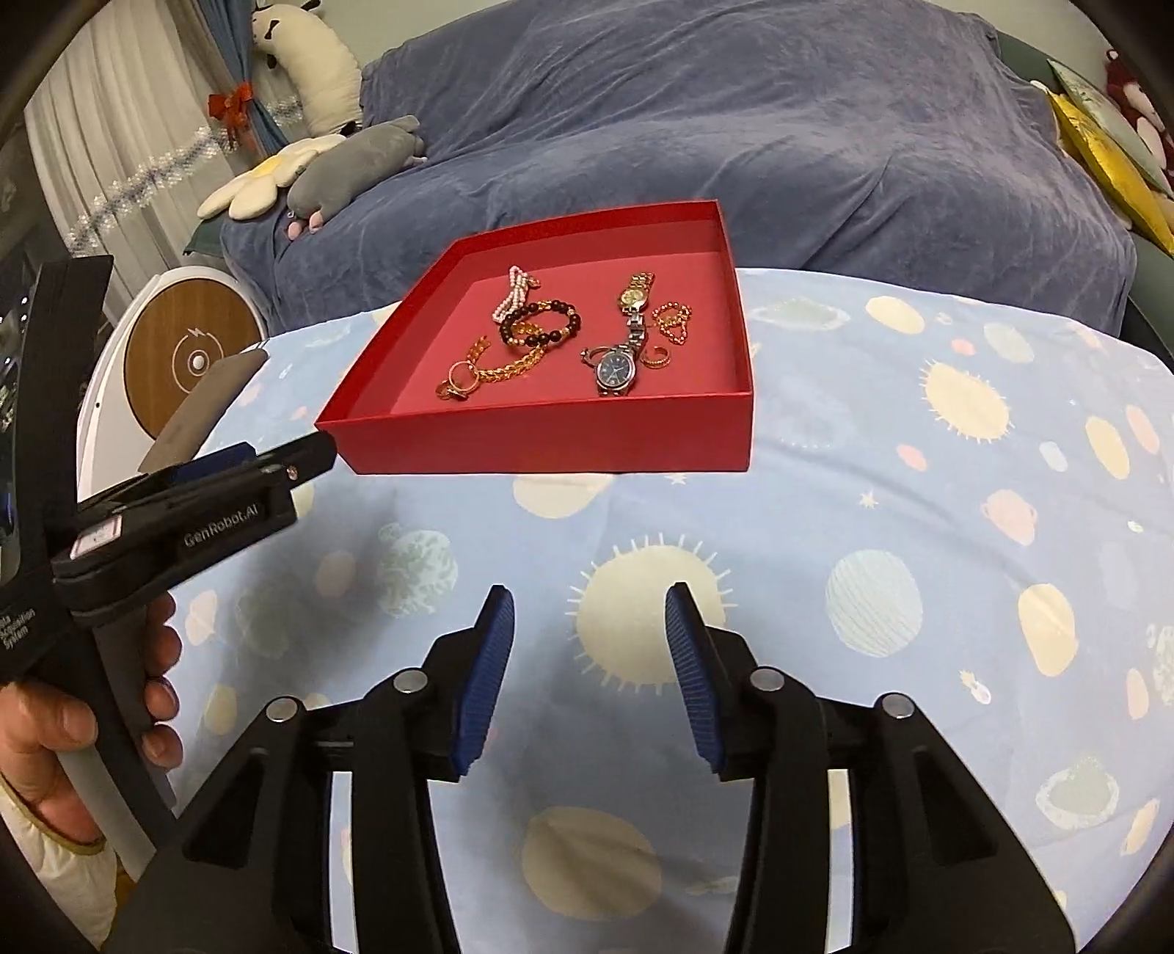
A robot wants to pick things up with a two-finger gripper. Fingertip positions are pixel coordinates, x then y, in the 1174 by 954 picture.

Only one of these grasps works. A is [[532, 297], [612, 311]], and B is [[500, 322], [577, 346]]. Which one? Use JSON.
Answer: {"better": "B", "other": "slips"}

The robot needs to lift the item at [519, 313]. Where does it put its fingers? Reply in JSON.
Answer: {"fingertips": [[493, 329], [577, 346]]}

